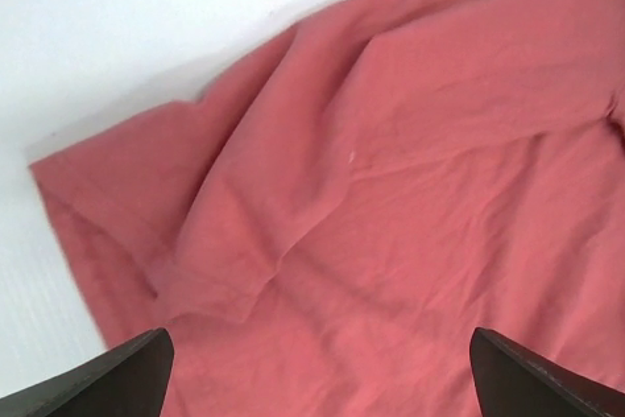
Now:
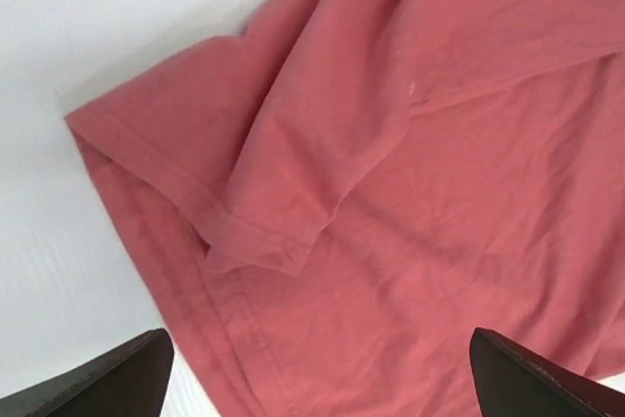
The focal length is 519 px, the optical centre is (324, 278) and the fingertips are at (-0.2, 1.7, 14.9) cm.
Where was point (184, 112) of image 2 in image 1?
[141, 168]
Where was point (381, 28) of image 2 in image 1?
[326, 101]
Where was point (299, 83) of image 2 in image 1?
[248, 148]
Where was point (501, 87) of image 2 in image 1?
[441, 158]
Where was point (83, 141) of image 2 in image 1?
[45, 190]
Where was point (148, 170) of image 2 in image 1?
[104, 219]
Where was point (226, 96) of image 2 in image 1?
[180, 156]
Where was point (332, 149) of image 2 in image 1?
[276, 208]
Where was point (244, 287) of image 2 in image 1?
[191, 332]
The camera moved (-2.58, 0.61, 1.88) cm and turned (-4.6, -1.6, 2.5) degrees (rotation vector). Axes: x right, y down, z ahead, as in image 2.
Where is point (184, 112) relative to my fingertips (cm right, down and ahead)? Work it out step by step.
In image 1: (141, 168)
Lens distortion: small
Corrected for the turn = (141, 168) rotated by (4.6, 1.6, -2.5) degrees = (148, 133)
Disparity in x = 148 − 184 = -36 px
Pixels from centre = 148 − 324 = -176 px
Depth = (focal length × move right − pixels from centre × move ahead) / disparity = (519 × (-2.58) − (-176) × 1.88) / (-36) = (-1339.02 − (-330.88)) / (-36) = -1008.14 / (-36) = 28.0 cm
Right of the camera = (x − centre x) × depth / focal length = (184 − 324) × 28.0 / 519 = -7.6 cm
Down from the camera = (y − centre y) × depth / focal length = (112 − 278) × 28.0 / 519 = -9.0 cm
From the fingertips = (right, down, depth) − fingertips = (-7.6, -9.0, 28.0) − (-0.2, 1.7, 14.9) = (-7.4, -10.7, 13.1) cm
Would closing now pinch that exact spot? no
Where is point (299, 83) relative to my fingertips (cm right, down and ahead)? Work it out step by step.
In image 1: (248, 148)
Lens distortion: small
Corrected for the turn = (248, 148) rotated by (4.6, 1.6, -2.5) degrees = (255, 107)
Disparity in x = 255 − 299 = -44 px
Pixels from centre = 255 − 324 = -69 px
Depth = (focal length × move right − pixels from centre × move ahead) / disparity = (519 × (-2.58) − (-69) × 1.88) / (-44) = (-1339.02 − (-129.72)) / (-44) = -1209.3 / (-44) = 27.5 cm
Right of the camera = (x − centre x) × depth / focal length = (299 − 324) × 27.5 / 519 = -1.3 cm
Down from the camera = (y − centre y) × depth / focal length = (83 − 278) × 27.5 / 519 = -10.3 cm
From the fingertips = (right, down, depth) − fingertips = (-1.3, -10.3, 27.5) − (-0.2, 1.7, 14.9) = (-1.1, -12.0, 12.6) cm
Would closing now pinch that exact spot? no
